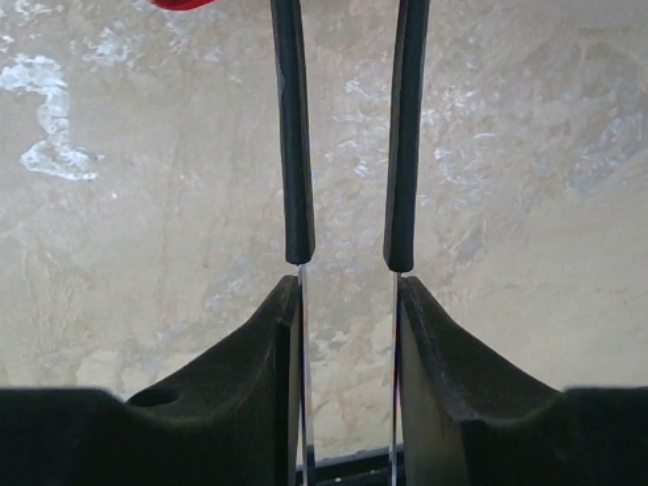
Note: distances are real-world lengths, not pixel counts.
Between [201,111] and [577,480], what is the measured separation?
247 millimetres

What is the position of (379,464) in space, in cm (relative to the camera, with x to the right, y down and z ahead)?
(3.8, 15.2, 39.5)

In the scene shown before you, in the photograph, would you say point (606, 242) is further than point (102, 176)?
Yes

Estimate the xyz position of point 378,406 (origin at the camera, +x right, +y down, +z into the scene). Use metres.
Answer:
(0.035, 0.103, 0.366)

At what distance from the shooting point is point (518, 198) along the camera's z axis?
0.950 ft

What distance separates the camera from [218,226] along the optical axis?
292 mm

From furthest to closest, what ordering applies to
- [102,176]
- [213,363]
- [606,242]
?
[606,242] → [102,176] → [213,363]

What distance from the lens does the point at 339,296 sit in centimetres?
31.8

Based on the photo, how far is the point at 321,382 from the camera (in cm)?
35.3

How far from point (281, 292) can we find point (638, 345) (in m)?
0.305

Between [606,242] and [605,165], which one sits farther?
[606,242]

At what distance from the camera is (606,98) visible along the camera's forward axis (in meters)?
0.262

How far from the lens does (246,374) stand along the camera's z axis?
0.085m

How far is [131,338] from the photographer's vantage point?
0.329m

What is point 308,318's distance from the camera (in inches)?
12.83

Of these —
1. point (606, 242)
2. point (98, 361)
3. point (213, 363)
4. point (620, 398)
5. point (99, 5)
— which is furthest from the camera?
point (98, 361)

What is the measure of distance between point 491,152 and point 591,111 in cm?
5.1

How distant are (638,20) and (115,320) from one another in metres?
0.300

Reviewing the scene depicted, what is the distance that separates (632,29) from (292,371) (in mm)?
234

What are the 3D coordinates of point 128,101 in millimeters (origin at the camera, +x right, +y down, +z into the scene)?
(-86, -63, 257)

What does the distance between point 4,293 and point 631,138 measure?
331 millimetres

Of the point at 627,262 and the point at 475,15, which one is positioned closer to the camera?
the point at 475,15

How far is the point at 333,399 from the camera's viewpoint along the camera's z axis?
36.1 cm
